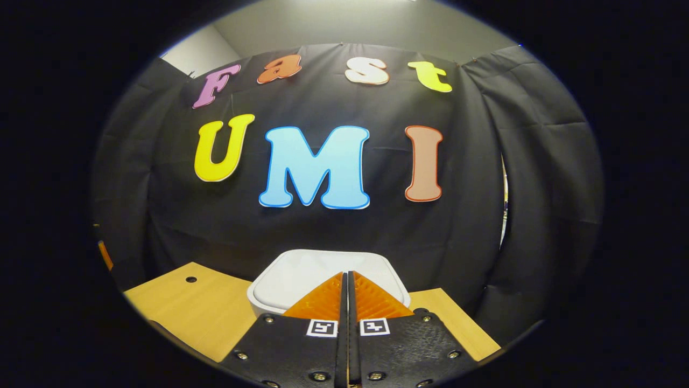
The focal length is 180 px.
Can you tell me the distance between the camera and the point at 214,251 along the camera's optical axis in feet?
1.717

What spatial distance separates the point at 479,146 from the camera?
1.636 ft

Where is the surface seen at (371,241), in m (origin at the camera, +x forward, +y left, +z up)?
(0.545, -0.082, -0.158)

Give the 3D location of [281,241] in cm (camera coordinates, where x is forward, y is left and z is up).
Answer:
(52.6, 21.7, -16.2)

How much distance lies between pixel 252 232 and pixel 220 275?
0.321 metres

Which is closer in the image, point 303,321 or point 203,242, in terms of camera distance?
point 303,321

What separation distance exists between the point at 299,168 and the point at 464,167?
60.2 centimetres

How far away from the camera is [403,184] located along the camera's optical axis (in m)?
0.536

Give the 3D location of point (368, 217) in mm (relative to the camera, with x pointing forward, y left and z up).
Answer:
(536, -70, -66)

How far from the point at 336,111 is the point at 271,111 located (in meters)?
0.244

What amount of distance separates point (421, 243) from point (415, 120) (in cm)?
50.4

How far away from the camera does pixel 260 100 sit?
509 millimetres

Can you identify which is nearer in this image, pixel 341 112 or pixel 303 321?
pixel 303 321

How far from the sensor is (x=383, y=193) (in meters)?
0.532

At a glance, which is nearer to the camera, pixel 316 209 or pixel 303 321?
pixel 303 321

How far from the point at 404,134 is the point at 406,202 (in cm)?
26.2

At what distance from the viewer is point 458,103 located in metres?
0.515

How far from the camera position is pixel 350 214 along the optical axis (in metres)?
0.527

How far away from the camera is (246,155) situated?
50.8cm

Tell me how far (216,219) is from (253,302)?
0.543 meters

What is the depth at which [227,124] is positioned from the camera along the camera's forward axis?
1.644ft
